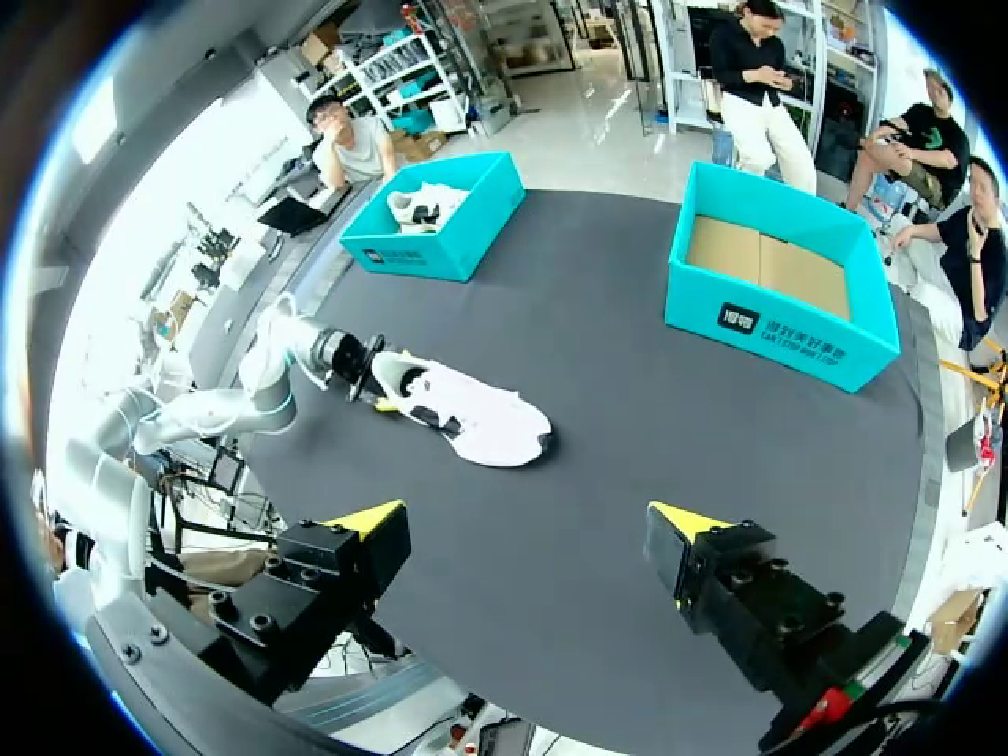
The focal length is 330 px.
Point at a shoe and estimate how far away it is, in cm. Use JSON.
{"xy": [489, 424], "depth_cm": 44.4}
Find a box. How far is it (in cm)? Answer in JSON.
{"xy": [789, 287], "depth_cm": 43.7}
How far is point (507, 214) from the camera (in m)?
0.691
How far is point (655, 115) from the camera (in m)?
2.030
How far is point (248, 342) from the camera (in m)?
0.959
